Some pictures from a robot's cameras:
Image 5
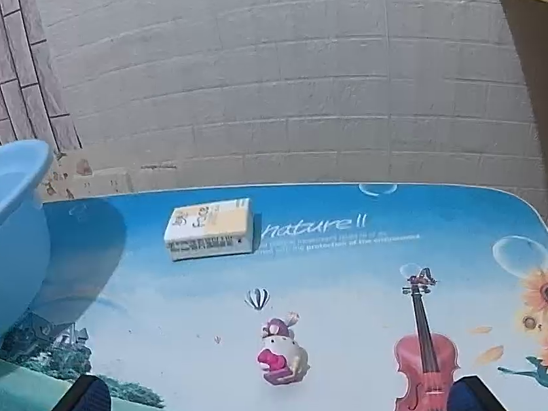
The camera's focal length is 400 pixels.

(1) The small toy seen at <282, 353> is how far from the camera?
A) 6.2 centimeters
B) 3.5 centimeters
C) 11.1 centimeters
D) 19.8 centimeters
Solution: D
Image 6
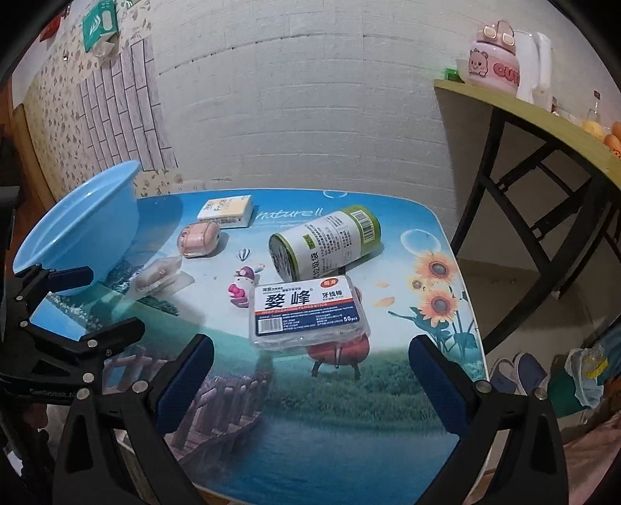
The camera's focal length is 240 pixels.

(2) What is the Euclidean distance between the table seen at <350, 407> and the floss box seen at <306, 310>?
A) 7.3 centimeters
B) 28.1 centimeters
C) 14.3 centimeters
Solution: A
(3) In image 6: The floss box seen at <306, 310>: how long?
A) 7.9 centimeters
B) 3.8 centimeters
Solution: A
